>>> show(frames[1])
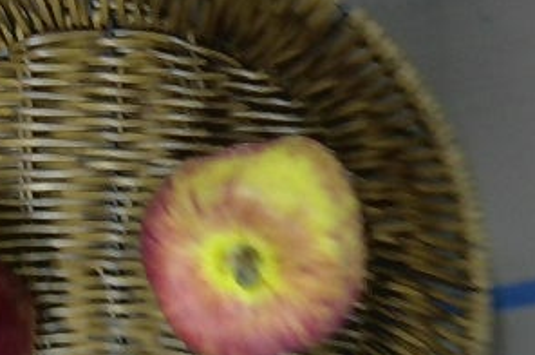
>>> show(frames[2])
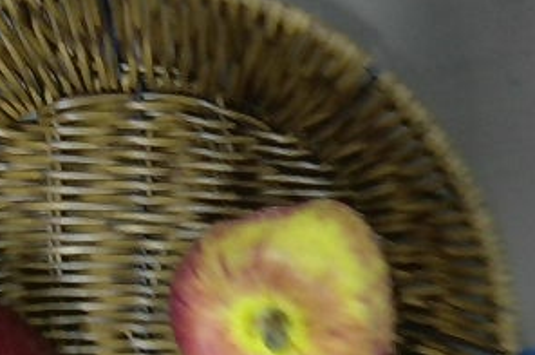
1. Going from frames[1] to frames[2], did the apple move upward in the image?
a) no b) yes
a) no
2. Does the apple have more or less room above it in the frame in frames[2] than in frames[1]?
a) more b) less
a) more
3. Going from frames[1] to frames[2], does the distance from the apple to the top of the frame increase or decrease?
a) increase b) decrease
a) increase
